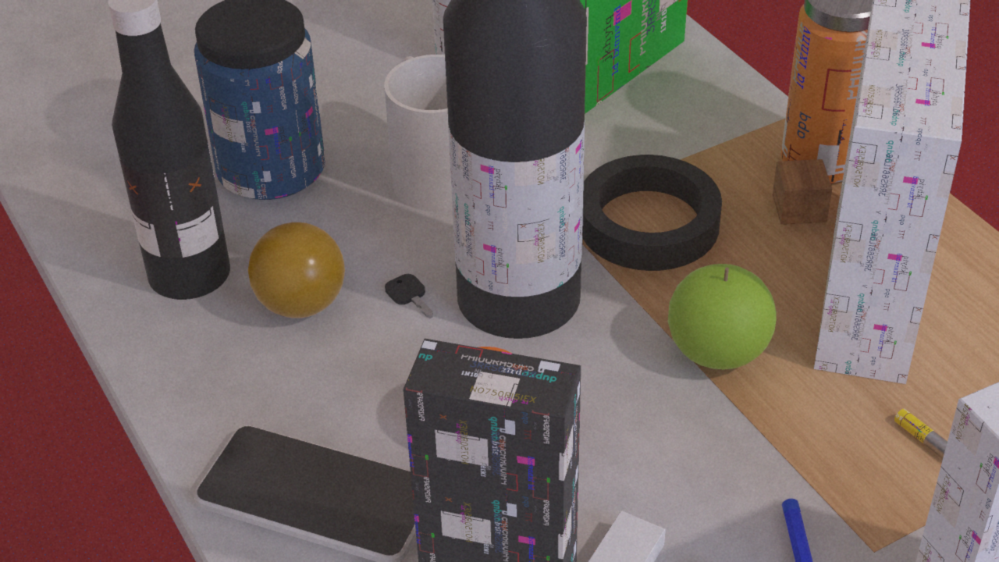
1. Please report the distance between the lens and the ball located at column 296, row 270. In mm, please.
1051 millimeters
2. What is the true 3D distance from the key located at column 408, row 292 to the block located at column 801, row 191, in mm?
296 millimeters
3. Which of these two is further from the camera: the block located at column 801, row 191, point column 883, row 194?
The block located at column 801, row 191
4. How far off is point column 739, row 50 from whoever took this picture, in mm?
2723 millimeters
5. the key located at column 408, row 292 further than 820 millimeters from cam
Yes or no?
Yes
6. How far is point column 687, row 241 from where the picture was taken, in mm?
1113 millimeters
